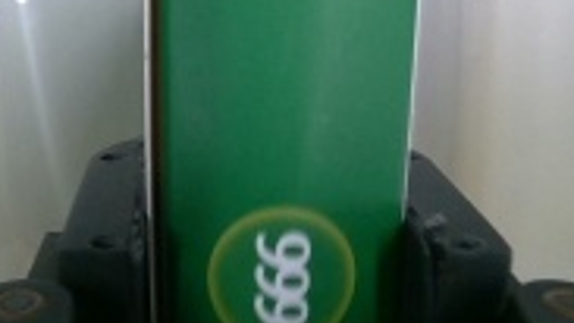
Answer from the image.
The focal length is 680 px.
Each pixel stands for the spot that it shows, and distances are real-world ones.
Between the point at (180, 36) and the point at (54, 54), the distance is 5 inches.
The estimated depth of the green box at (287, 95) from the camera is 3 inches.
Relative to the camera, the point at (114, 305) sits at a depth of 3 inches.
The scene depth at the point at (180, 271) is 3 inches.
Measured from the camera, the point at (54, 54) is 8 inches away.
